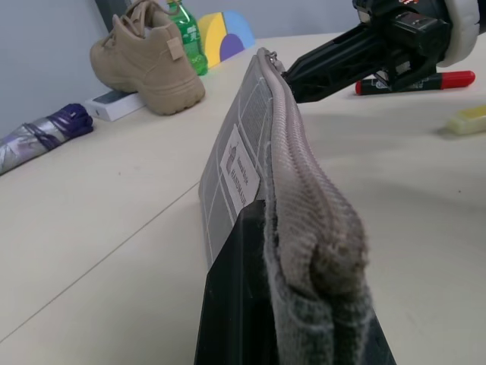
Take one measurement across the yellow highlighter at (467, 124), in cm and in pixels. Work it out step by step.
Physical size ≈ 2.3 cm
Opposite edges: (464, 110), (469, 134)
Size in the image = √((469 − 464)² + (134 − 110)²) = 25 px
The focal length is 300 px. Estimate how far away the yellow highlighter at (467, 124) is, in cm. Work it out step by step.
Depth = focal length × physical size ÷ size in the image = 300 × 2.3 ÷ 25 = 27.6 cm
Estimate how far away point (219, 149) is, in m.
0.176
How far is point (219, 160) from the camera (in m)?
0.173
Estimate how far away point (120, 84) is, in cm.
53.0
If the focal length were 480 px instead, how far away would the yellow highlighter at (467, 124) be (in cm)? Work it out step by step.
Depth = focal length × physical size ÷ size in the image = 480 × 2.3 ÷ 25 = 44.2 cm
